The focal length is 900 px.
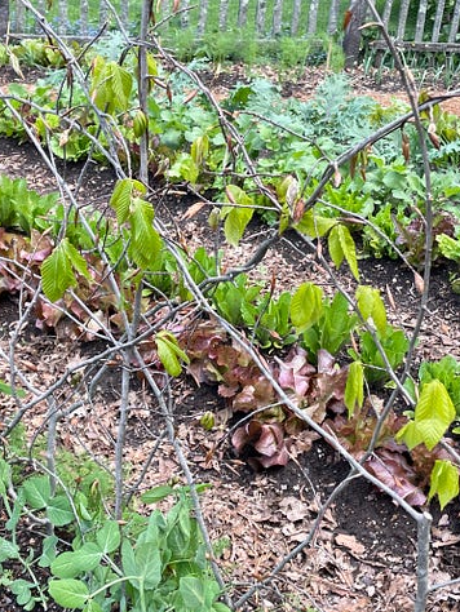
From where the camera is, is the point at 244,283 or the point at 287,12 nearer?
the point at 244,283

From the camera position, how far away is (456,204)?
460cm

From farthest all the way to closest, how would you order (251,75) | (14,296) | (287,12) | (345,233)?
(287,12) → (251,75) → (14,296) → (345,233)

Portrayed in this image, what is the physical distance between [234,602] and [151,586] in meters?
0.39

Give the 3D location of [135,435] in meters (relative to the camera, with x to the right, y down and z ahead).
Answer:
(-0.34, 0.47, 3.27)

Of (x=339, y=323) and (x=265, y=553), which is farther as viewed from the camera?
(x=339, y=323)

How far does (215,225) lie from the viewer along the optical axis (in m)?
2.18

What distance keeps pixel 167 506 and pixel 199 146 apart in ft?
4.22

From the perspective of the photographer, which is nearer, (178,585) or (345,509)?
(178,585)

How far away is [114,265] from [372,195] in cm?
293

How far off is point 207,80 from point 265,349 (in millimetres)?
4465

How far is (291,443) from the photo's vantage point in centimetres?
318

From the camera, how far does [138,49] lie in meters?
1.99

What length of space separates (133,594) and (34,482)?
1.19 feet

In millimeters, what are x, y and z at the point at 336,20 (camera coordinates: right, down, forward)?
(1157, -3106, 9590)

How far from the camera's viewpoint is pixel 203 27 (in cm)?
879

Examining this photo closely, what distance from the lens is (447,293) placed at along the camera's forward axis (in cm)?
422

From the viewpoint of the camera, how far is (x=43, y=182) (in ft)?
17.5

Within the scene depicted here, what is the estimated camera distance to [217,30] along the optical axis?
8646mm

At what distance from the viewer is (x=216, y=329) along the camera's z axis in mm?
3518

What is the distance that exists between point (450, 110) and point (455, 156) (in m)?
2.43

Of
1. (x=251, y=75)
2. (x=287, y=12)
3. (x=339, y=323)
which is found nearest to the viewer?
(x=339, y=323)

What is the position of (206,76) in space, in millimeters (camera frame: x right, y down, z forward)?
(-205, -1978, 7656)
